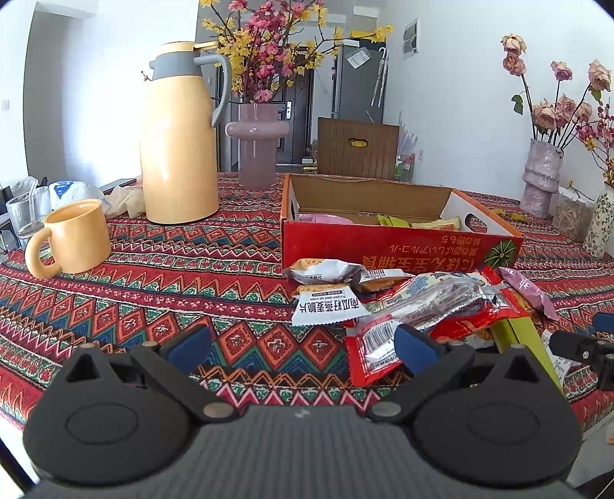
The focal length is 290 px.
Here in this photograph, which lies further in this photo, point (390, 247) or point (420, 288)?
point (390, 247)

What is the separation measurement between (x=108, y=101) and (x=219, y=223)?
3226 mm

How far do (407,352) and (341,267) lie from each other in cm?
15.0

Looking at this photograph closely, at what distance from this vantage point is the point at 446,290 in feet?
0.661

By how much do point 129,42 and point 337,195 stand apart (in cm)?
329.2

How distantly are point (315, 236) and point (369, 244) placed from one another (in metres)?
0.059

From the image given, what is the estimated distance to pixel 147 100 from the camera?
0.361 meters

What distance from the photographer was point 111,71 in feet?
7.031

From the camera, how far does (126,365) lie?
75 mm

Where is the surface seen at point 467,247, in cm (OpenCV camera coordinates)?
(19.9, -1.0, 30.7)

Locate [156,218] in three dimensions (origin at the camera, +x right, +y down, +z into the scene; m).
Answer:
(-0.249, -0.064, 0.440)

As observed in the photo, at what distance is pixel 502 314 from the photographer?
0.553 feet

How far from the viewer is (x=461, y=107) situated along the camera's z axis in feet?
4.294

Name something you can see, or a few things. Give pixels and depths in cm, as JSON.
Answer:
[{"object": "red packet", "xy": [374, 349], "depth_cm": 20.4}, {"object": "yellow mug", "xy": [73, 238], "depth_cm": 27.8}, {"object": "yellow thermos jug", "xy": [179, 134], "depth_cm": 38.7}, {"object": "red cardboard box", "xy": [384, 244], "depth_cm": 30.2}]

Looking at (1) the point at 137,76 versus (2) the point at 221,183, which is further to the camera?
(1) the point at 137,76

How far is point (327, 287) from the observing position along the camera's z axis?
0.804 ft

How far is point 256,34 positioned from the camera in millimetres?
398

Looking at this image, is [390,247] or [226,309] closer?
[226,309]
